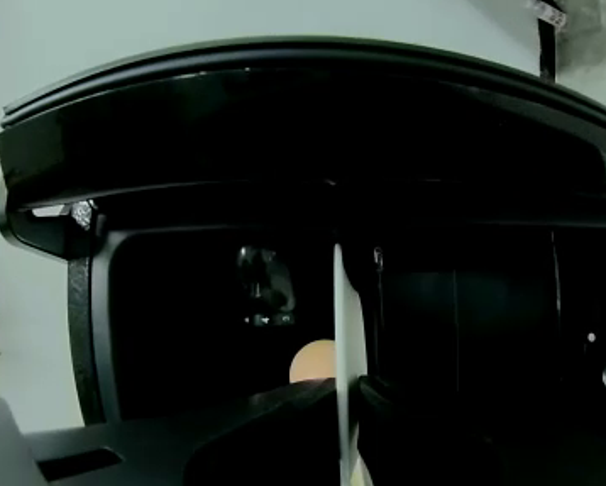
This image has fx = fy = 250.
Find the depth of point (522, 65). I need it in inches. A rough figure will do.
It's roughly 22 in from the lens.
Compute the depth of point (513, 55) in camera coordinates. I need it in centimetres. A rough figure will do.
Point (513, 55) sits about 56 cm away.
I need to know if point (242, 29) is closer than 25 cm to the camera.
nope
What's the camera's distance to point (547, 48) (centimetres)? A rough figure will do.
It's about 55 cm away.
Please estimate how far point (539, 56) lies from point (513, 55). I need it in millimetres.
Approximately 152 mm.
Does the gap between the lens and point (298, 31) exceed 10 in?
yep
